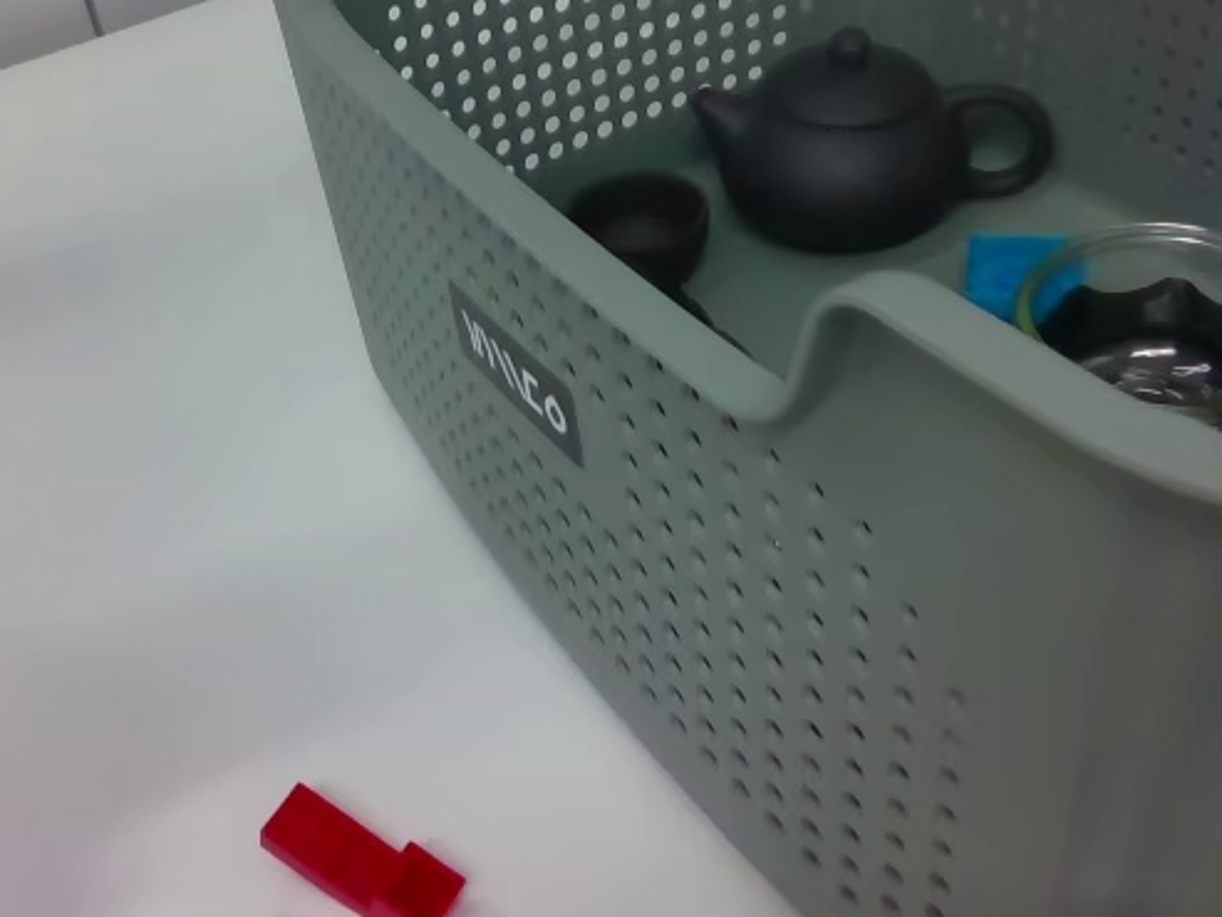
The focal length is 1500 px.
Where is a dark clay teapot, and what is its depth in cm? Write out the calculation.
Location: (851, 137)
Edge pixels: (729, 197), (992, 87)
Span in pixels = √((992 - 729)² + (197 - 87)²) = 285 px
Real span ≈ 9.4 cm
Distance = focal length × real span / span in pixels = 1500 × 9.4 / 285 = 49.5 cm
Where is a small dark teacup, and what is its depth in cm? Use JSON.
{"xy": [640, 224], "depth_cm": 51.0}
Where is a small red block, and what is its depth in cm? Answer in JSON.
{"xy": [360, 856], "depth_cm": 35.3}
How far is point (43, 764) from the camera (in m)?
0.398
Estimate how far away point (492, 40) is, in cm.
49.0
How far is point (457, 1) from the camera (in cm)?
47.7
